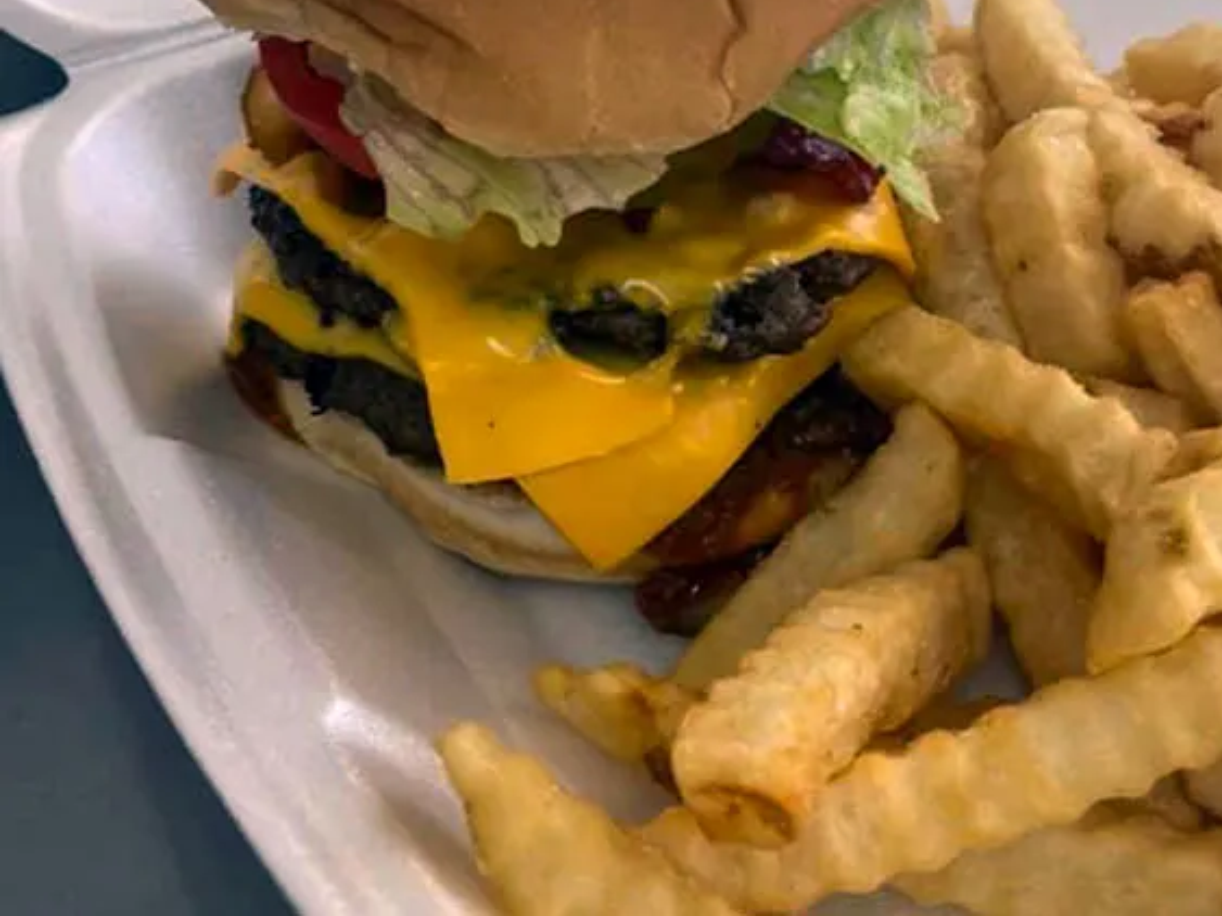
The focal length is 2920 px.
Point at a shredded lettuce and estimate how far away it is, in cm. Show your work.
Pixel: (558, 189)
Opposite edges: (385, 185), (936, 94)
Size in the image = sqrt((936 - 385)^2 + (185 - 94)^2) = 558 px
True size ≈ 7.7 cm
Distance from the camera = focal length * true size / size in the image = 2920 * 7.7 / 558 = 40.3 cm
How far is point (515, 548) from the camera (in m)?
0.427
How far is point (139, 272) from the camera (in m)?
0.468
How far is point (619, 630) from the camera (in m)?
0.432
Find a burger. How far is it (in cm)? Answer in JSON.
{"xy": [571, 111], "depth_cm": 38.4}
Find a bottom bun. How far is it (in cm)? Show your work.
Pixel: (443, 504)
Opposite edges: (278, 400), (634, 578)
Size in the image = sqrt((634 - 278)^2 + (578 - 400)^2) = 398 px
True size ≈ 5.8 cm
Distance from the camera = focal length * true size / size in the image = 2920 * 5.8 / 398 = 42.6 cm
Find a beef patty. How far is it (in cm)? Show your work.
Pixel: (695, 535)
Opposite edges: (233, 372), (812, 509)
Size in the image = sqrt((812 - 233)^2 + (509 - 372)^2) = 595 px
True size ≈ 8.7 cm
Distance from the camera = focal length * true size / size in the image = 2920 * 8.7 / 595 = 42.7 cm
